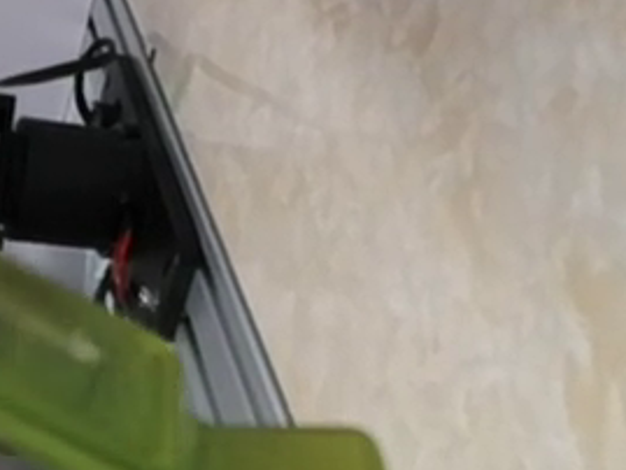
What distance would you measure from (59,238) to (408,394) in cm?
28.8

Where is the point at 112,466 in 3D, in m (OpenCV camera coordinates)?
(-0.017, 0.020, 0.100)

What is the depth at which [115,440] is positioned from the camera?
0.101m

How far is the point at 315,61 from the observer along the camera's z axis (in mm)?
414

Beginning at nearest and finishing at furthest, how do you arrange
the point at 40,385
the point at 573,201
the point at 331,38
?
the point at 40,385
the point at 573,201
the point at 331,38

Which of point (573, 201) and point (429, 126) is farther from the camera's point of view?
point (429, 126)

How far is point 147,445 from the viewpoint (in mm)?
103

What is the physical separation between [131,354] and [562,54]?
19.3cm

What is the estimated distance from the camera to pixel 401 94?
352mm

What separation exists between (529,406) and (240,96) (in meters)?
0.241

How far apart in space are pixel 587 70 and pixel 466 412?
0.092 metres

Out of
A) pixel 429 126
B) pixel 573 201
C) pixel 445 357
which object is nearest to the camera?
pixel 573 201

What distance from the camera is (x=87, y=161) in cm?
56.0

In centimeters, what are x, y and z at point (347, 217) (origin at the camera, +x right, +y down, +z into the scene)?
(1.1, -0.6, 37.7)

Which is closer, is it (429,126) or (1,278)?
(1,278)

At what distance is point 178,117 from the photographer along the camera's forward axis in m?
0.560

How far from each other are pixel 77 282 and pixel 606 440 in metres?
0.467

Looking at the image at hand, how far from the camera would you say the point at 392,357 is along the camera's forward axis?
0.341m

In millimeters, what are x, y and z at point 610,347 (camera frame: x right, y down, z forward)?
(64, 24, 252)

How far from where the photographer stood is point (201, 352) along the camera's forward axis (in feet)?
1.608

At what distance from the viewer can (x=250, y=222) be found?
457 mm

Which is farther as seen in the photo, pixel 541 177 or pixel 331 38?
pixel 331 38

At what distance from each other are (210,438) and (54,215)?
46.6cm
